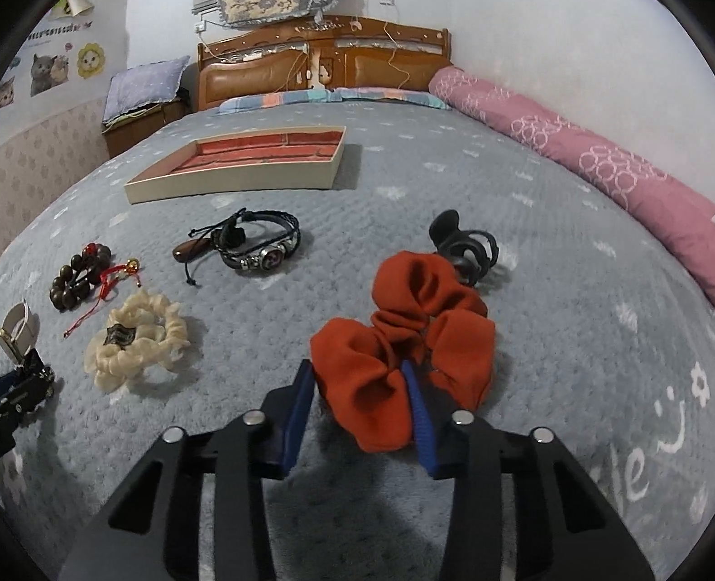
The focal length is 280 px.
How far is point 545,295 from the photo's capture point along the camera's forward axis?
18.5 cm

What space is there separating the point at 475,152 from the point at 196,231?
53.2cm

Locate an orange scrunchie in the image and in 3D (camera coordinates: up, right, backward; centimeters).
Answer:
(401, 329), at (-1.7, 1.9, -12.0)

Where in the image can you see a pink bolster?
[583, 154]

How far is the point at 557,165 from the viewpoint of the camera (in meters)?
0.55

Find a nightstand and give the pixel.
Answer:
(139, 117)

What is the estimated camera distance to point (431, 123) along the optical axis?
2.526ft

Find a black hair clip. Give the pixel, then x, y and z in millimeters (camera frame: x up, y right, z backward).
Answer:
(463, 248), at (29, 74, -183)

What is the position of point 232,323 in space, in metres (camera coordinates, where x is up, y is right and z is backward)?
(-0.021, -0.079, -0.164)

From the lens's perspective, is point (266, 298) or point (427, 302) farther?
point (266, 298)

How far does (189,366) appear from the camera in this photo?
0.14 m

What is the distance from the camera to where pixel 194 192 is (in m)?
0.31

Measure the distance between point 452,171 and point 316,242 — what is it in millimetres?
272

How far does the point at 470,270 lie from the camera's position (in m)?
0.18

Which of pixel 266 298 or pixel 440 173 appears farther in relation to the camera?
pixel 440 173

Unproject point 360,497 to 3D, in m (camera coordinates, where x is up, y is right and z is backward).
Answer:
(-0.085, 0.001, -0.091)

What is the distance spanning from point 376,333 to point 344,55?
200.6 cm

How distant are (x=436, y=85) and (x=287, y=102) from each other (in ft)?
2.98

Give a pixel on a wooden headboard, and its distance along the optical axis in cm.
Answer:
[319,62], 136.3 cm

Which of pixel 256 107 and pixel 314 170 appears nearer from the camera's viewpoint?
pixel 314 170

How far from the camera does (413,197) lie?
30.2 cm

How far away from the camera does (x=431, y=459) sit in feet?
0.21
